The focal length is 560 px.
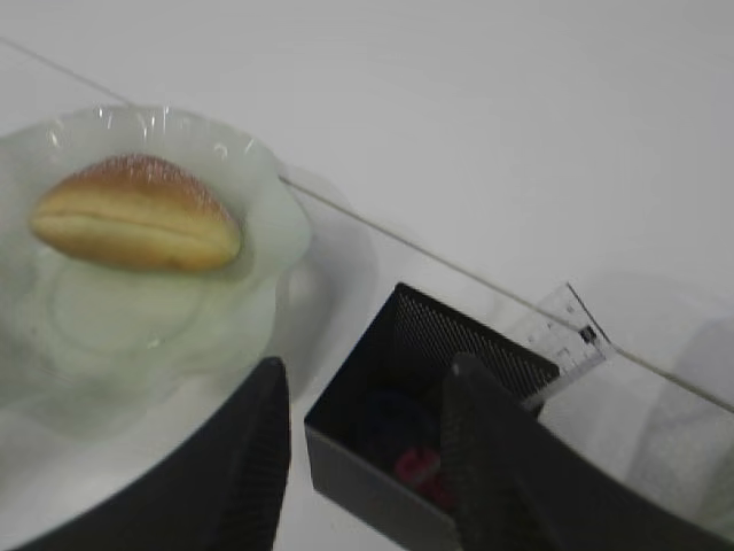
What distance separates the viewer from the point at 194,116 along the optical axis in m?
0.360

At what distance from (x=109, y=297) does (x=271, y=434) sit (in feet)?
0.915

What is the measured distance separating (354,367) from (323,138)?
9.74 inches

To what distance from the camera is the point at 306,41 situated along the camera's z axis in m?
0.496

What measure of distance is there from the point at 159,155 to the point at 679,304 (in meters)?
0.344

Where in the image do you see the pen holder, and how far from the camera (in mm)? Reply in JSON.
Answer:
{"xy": [379, 483], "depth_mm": 203}

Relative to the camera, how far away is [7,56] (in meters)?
0.476

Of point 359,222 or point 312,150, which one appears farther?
point 312,150

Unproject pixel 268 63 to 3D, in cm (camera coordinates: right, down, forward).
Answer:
(-8.4, -16.0, 47.7)

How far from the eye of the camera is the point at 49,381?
0.303 meters

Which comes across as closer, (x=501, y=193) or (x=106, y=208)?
(x=106, y=208)

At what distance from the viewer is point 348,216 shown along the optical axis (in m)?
0.386

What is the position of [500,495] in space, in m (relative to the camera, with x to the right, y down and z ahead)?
(0.019, 0.034, 0.080)

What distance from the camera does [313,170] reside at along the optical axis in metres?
0.409

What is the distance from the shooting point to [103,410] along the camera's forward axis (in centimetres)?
27.8

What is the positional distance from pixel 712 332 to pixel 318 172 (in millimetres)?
275

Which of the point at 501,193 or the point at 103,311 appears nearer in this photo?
the point at 103,311

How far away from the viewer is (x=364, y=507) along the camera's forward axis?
252mm

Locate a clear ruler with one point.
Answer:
(567, 334)
